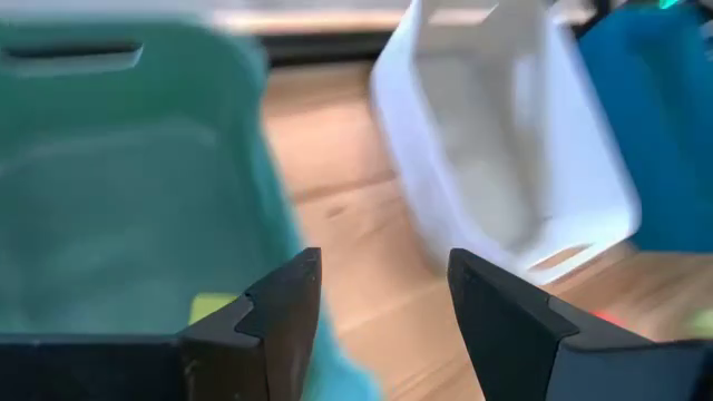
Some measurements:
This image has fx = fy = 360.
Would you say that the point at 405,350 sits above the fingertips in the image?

No.

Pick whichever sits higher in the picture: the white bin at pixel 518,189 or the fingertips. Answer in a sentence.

In the picture, the white bin at pixel 518,189 appears higher than the fingertips.

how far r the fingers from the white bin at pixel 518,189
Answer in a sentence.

I'd put it at 25.3 cm.

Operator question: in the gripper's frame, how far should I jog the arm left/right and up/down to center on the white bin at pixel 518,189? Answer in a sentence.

You'd move 13.2 cm right and 4.3 cm down.

